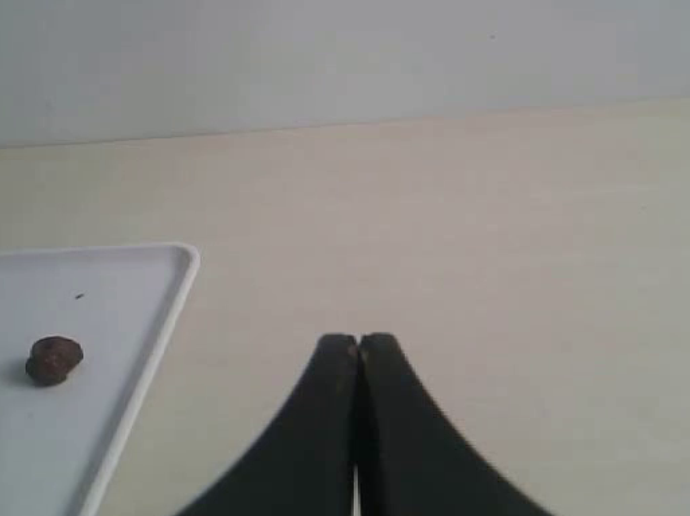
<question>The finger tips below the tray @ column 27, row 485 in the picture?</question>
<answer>nope</answer>
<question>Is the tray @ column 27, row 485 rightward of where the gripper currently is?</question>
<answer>nope</answer>
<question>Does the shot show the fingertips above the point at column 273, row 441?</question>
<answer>yep</answer>
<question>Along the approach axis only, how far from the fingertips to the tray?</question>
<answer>166 mm</answer>
